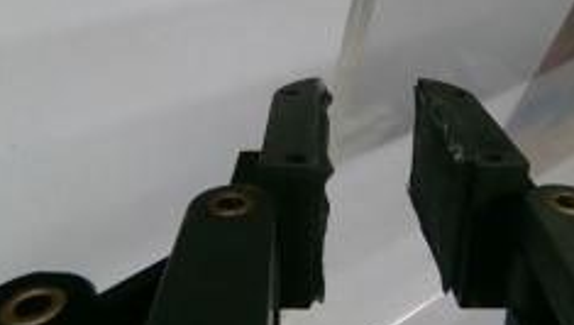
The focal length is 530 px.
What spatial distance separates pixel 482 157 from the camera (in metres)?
0.082

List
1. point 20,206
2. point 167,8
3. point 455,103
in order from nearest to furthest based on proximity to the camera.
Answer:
point 455,103 → point 20,206 → point 167,8

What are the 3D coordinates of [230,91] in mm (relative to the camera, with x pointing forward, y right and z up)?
(303, -31, 41)

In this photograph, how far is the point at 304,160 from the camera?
0.085 m

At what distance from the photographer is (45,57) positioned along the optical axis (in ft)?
0.945

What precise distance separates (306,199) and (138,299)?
0.028m

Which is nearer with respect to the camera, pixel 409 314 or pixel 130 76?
pixel 409 314

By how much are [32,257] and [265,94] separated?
0.142 metres

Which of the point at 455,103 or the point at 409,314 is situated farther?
the point at 409,314

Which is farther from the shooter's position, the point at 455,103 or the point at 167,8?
the point at 167,8

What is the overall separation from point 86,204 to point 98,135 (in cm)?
3.7

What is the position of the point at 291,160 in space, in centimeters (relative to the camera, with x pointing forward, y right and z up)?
(8.5, 0.1, 0.0)

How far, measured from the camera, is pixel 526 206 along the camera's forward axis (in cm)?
7.5

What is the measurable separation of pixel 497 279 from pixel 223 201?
0.152ft

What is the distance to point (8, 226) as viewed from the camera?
243 millimetres

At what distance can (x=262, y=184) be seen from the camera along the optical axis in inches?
3.28

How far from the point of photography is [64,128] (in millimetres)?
271

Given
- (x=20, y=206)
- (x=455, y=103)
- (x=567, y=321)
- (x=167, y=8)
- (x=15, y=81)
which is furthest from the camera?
(x=167, y=8)

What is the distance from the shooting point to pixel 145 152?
0.274 m

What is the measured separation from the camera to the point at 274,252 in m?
0.072

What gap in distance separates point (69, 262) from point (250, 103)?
12.2 centimetres

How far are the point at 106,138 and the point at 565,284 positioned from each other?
9.68 inches

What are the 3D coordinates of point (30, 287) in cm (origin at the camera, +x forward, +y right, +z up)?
(6.7, -3.0, -1.5)
